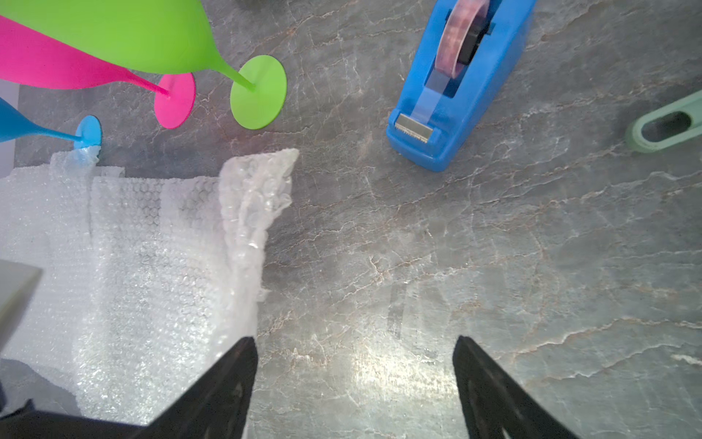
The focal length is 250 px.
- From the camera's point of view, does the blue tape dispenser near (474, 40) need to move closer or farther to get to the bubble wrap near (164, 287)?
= farther
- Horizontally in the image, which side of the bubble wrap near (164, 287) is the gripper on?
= right
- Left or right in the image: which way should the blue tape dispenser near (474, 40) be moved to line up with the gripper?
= left
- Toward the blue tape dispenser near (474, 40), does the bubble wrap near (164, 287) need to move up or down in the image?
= up
